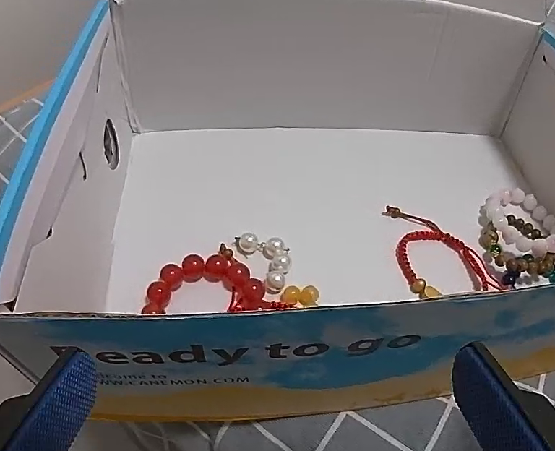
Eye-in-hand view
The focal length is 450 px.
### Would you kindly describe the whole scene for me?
An open cardboard box with a white interior and a printed front sits on a patterned grey surface with pale lines. Several beaded and corded bracelets lie inside it, near the front and the right side. Two dark blue, textured gripper fingers show at the lower corners of the picture.

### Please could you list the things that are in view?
In view are an open cardboard box, several beaded and corded bracelets, a patterned cloth-like surface and two gripper fingers.

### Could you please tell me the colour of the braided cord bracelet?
Red

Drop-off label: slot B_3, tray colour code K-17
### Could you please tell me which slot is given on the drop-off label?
The slot given on the label is B_3.

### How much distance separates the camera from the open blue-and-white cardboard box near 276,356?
About 14.2 cm.

